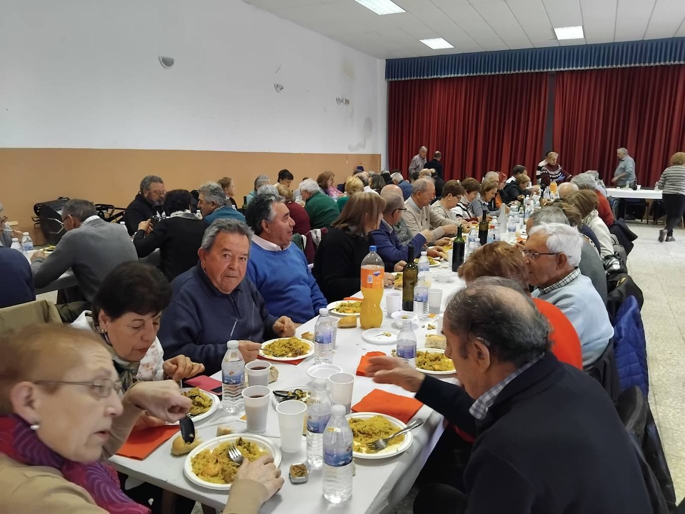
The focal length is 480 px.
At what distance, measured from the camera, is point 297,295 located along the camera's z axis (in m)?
2.86

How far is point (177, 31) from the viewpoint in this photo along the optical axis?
6809 mm

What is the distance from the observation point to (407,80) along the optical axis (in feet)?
41.7

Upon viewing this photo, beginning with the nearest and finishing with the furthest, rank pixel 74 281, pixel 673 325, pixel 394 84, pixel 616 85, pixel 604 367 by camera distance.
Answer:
pixel 604 367
pixel 74 281
pixel 673 325
pixel 616 85
pixel 394 84

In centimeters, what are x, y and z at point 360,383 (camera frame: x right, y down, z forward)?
(7, 47, 181)

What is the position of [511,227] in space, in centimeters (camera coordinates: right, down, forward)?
(190, -34, 541)

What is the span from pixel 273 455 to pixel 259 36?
27.5 feet

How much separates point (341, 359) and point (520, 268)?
858mm

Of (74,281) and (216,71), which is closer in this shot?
(74,281)

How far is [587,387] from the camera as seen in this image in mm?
1168

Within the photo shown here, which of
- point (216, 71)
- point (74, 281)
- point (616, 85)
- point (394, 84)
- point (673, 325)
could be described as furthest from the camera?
point (394, 84)

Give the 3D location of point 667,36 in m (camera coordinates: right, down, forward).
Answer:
(6.56, -4.46, 9.73)

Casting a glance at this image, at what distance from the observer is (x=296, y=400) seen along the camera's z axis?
1526mm

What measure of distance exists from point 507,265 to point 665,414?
6.55 ft

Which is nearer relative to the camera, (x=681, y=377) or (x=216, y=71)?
(x=681, y=377)

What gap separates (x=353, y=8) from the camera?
8.02m

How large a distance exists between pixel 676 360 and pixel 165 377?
156 inches

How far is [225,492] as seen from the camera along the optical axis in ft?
3.94

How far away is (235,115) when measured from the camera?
8086 millimetres

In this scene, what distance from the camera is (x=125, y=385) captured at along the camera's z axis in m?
1.58

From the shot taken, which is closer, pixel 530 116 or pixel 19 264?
pixel 19 264

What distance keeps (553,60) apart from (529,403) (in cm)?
1196

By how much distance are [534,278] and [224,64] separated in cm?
679
